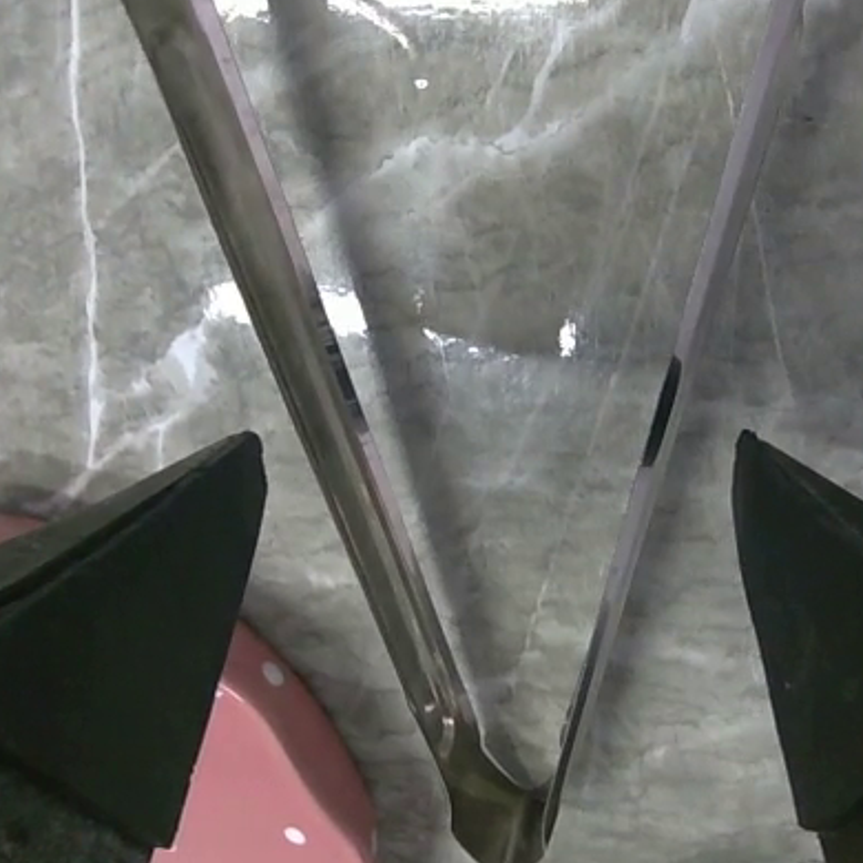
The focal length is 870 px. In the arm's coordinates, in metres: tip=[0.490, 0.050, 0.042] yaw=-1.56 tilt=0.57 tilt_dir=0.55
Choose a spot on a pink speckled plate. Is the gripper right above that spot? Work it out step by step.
Pink speckled plate: at (277, 813)
Going straight down, the gripper lands at: (539, 395)
Gap right in the picture ≈ -0.071 m
Gap up in the picture ≈ -0.134 m
Picture right, in the arm's axes = (cos(yaw), sin(yaw)) = (cos(-1.56), sin(-1.56)) = (0.011, -1.000)
Picture up, in the arm's axes = (-sin(yaw), cos(yaw)) = (1.000, 0.011)
Move = gap right * picture right + gap up * picture up = -0.071 * (0.011, -1.000) + (-0.134) * (1.000, 0.011) = (-0.135, 0.070) m
Goal = tip + move = (0.490, 0.050) + (-0.135, 0.070) = (0.355, 0.120) m
Distance to move = sqrt((-0.135)^2 + 0.070^2) = 0.152 m
Lined up (within 0.02 m)? 0.152 >= 0.02, so no
